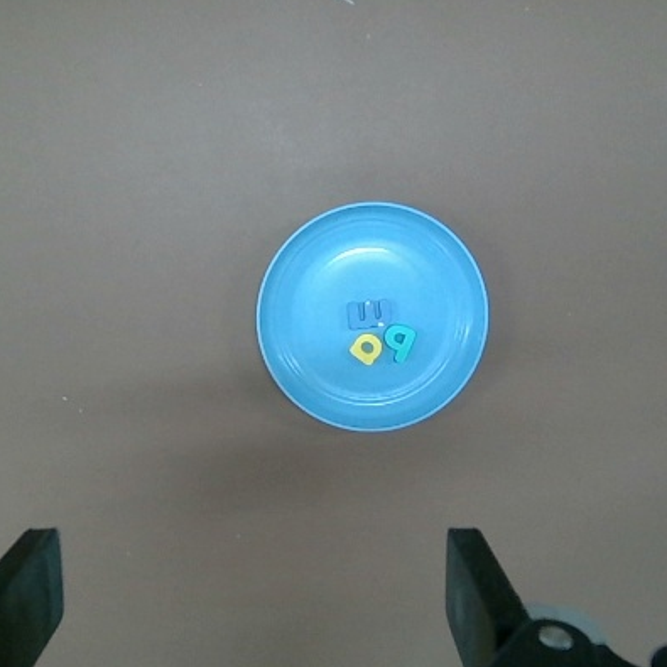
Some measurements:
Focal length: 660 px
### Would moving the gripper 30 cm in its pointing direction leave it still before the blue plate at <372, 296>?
yes

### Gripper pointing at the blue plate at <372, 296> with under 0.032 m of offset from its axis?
no

